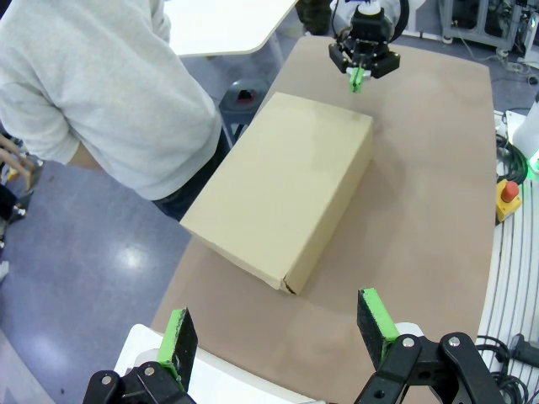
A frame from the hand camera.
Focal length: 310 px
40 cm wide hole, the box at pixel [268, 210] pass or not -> yes
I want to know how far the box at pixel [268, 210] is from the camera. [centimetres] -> About 48.7 cm from the camera.
